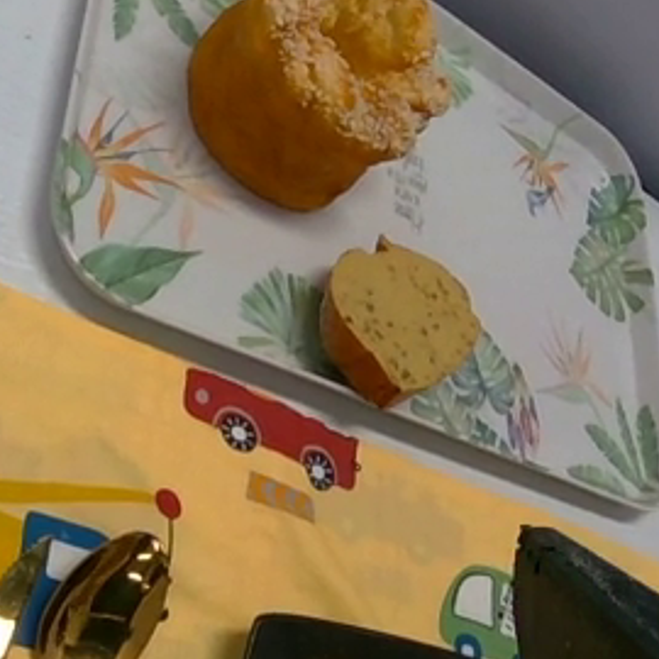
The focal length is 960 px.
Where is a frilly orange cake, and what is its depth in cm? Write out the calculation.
Pixel: (313, 81)
Endpoints: (238, 5), (406, 150)
Apparent size = sqrt((406 - 238)^2 + (150 - 5)^2) = 222 px
Physical size: about 10.0 cm
Depth = focal length * physical size / apparent size = 960 * 10.0 / 222 = 43.2 cm
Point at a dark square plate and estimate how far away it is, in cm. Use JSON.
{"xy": [291, 648], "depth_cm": 39.5}
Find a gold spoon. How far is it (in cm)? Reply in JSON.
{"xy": [103, 613], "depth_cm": 34.8}
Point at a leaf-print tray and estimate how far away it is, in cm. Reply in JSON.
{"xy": [516, 191], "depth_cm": 63.5}
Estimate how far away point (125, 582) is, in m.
0.350
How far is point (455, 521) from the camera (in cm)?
51.2
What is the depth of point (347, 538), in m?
0.462
